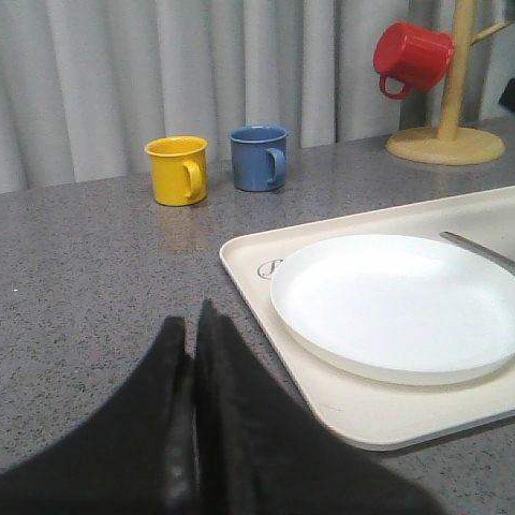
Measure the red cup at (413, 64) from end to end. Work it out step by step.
Actual size ≈ 8.9 cm
Edges: (375, 53), (444, 73)
Size in the image = √((444 - 375)² + (73 - 53)²) = 72 px
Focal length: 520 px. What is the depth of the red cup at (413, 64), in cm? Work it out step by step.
Depth = focal length · actual size / size in the image = 520 · 8.9 / 72 = 64.3 cm
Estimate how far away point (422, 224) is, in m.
0.539
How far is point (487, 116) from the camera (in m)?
0.869
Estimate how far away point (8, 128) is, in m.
0.703
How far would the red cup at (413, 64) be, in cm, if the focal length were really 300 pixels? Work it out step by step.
Depth = focal length · actual size / size in the image = 300 · 8.9 / 72 = 37.1 cm
